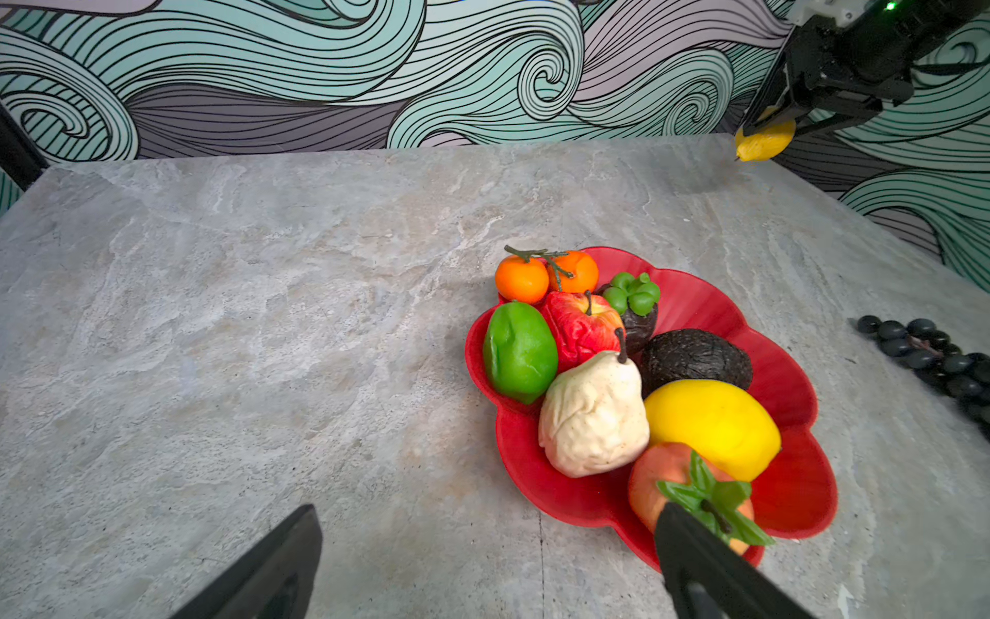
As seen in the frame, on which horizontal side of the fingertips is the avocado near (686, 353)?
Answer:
right
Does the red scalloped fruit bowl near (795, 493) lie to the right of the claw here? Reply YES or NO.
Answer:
YES
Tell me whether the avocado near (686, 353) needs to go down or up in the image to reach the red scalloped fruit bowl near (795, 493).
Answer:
down
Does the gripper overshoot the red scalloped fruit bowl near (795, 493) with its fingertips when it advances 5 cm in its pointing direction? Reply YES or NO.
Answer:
NO
